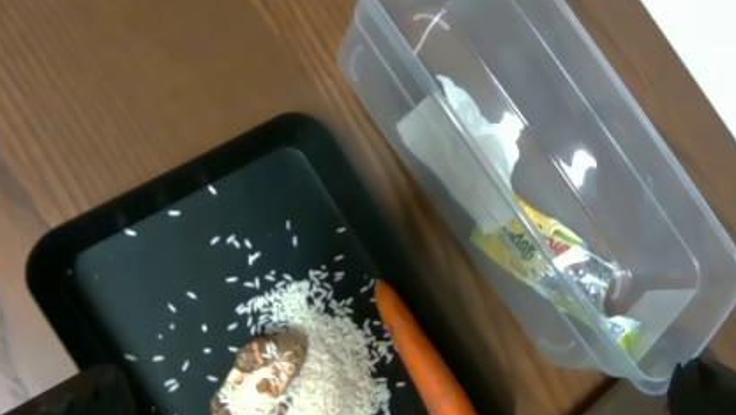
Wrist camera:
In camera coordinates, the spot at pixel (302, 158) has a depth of 40.3 centimetres.
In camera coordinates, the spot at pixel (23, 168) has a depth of 35.0 centimetres.
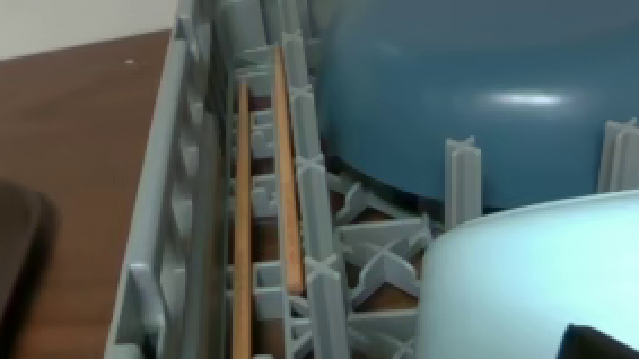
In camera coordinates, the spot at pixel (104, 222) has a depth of 40.0 centimetres.
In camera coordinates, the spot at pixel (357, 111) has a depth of 32.5 centimetres.
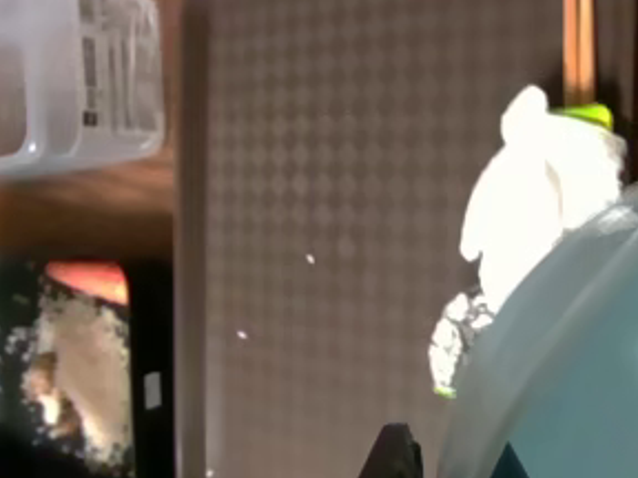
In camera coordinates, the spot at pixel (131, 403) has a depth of 49.9 centimetres.
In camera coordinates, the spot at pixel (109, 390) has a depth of 56.8 centimetres.
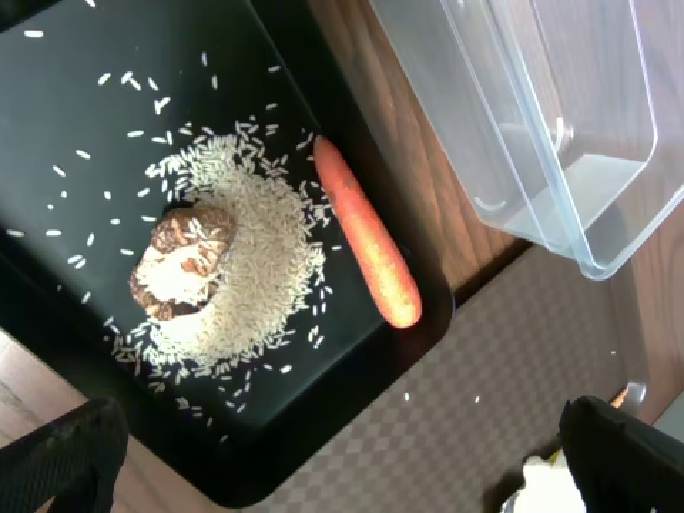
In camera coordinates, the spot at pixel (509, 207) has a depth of 30.0 centimetres.
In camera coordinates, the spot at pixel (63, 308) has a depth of 23.3 centimetres.
